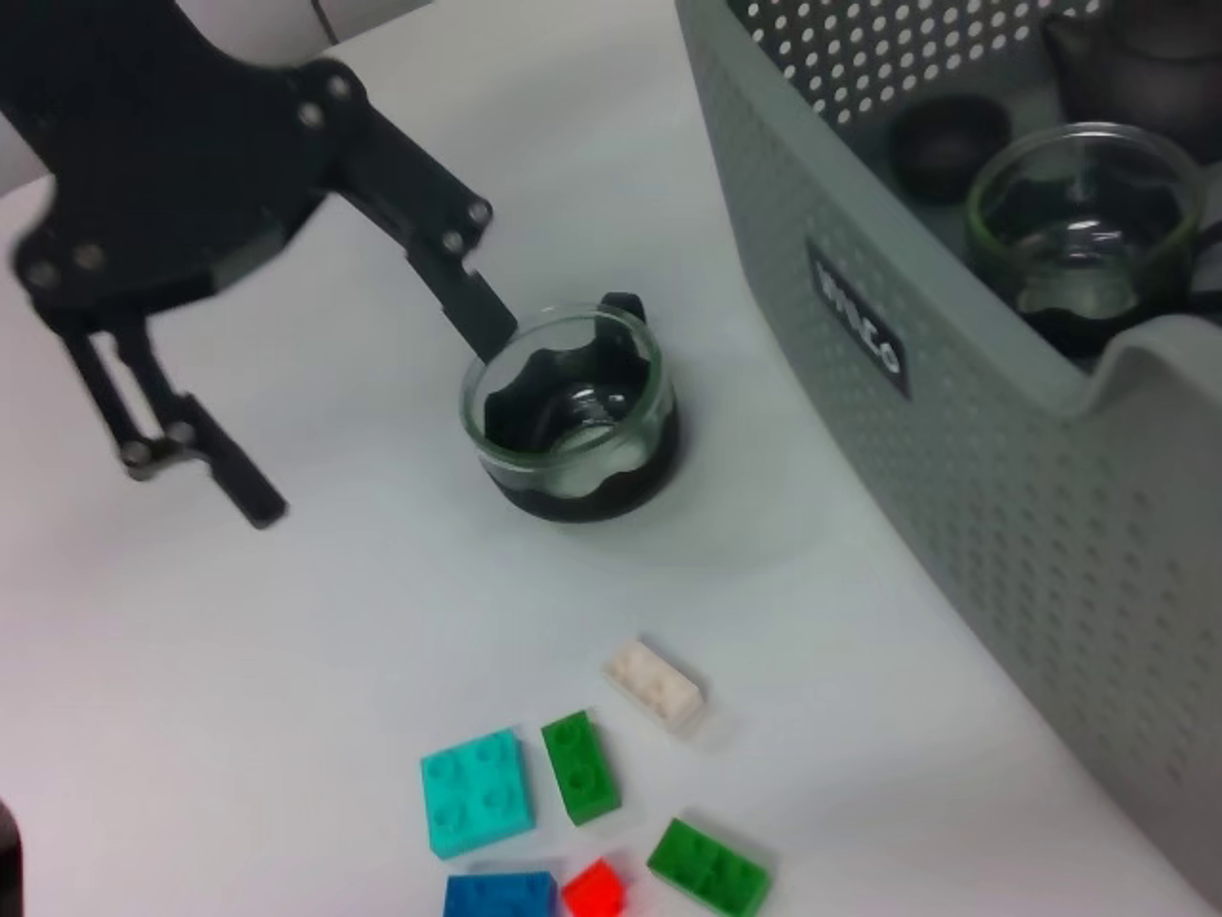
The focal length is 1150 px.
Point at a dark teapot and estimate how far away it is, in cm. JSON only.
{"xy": [1138, 65], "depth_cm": 43.3}
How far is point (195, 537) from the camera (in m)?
0.473
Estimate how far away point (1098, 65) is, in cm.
44.0
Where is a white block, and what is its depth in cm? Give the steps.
Pixel: (652, 682)
Edge pixels: (616, 656), (694, 718)
Span in pixels = sqrt((694 - 616)^2 + (718 - 656)^2) = 100 px
Physical span: about 3.4 cm
Depth = focal length * physical span / span in pixels = 1150 * 3.4 / 100 = 39.1 cm
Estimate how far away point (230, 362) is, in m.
0.538
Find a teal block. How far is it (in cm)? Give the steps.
Pixel: (478, 797)
Edge pixels: (457, 745), (490, 843)
Span in pixels = sqrt((490 - 457)^2 + (843 - 745)^2) = 103 px
Physical span: about 3.3 cm
Depth = focal length * physical span / span in pixels = 1150 * 3.3 / 103 = 36.8 cm
